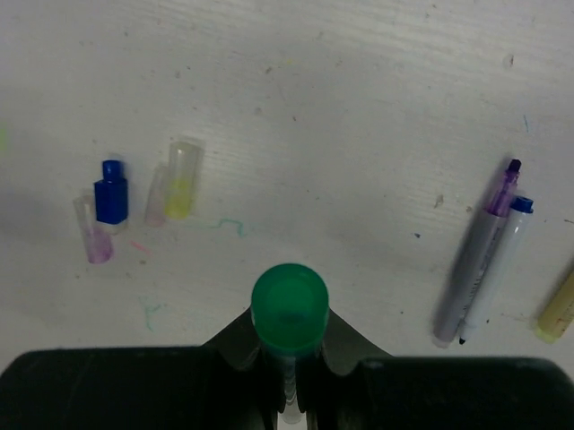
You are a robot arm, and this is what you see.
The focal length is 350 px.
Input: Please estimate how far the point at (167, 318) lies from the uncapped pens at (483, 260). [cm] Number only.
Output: 18.9
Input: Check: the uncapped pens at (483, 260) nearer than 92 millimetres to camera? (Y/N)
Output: N.
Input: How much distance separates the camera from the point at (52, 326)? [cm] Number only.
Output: 24.8
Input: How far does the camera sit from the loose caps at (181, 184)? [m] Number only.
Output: 0.186
